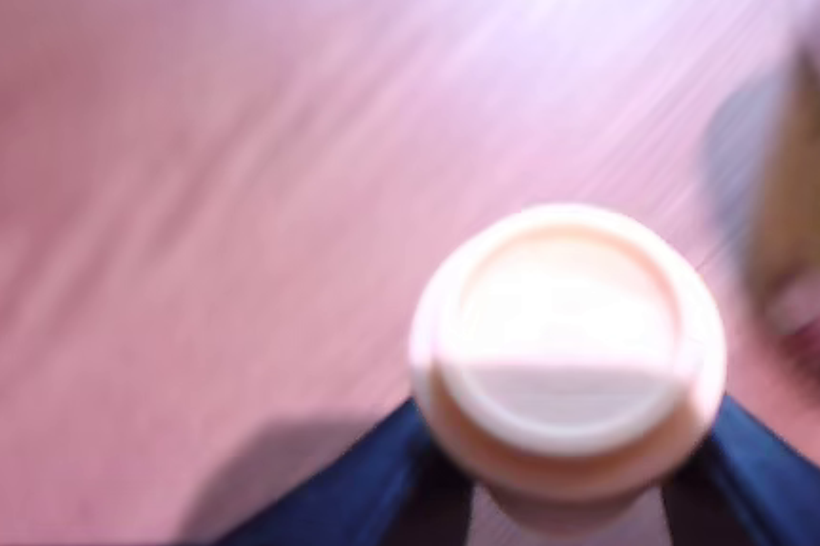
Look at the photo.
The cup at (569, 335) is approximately 32 mm in width.
